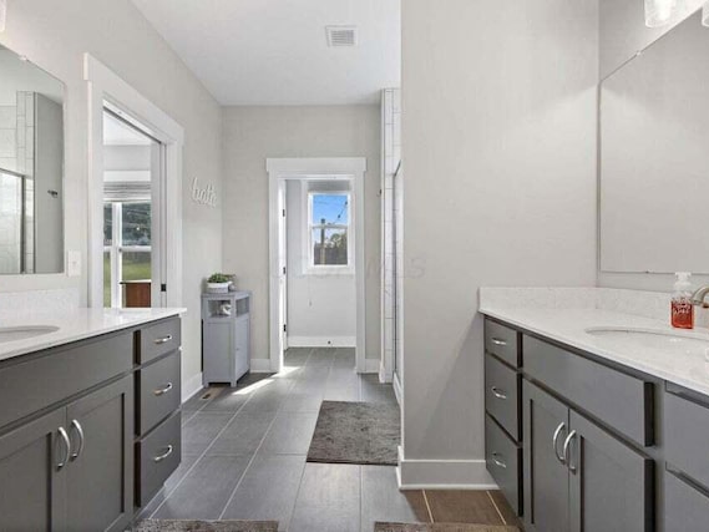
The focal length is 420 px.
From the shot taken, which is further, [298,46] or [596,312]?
[298,46]

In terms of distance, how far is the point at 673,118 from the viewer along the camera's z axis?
163 cm

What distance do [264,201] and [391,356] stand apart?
79.8 inches

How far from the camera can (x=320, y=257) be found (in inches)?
229

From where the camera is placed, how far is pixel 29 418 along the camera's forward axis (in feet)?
3.51

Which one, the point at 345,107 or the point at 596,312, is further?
the point at 345,107

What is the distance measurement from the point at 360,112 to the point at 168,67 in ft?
6.24

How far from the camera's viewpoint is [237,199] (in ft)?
14.1

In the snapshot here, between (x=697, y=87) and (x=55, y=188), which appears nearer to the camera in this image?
(x=697, y=87)

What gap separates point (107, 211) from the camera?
5204 mm

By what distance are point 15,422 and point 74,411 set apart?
0.22 m

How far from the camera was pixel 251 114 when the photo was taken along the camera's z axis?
4.30m

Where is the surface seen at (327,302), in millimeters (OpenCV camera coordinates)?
(-383, 500, 5763)

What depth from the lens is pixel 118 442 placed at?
4.89 feet

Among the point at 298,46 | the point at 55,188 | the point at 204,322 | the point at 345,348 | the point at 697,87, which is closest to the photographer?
the point at 697,87

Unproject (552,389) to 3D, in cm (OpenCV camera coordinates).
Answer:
(65, 40, 137)

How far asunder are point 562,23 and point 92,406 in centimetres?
261

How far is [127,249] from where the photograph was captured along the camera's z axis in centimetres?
510

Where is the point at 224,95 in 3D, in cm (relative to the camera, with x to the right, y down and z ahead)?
(-126, -166, 402)

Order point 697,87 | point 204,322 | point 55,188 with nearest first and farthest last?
point 697,87 < point 55,188 < point 204,322

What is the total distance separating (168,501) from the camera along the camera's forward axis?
75.8 inches

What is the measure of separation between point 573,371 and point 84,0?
2.74 m

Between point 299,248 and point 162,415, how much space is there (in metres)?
4.03
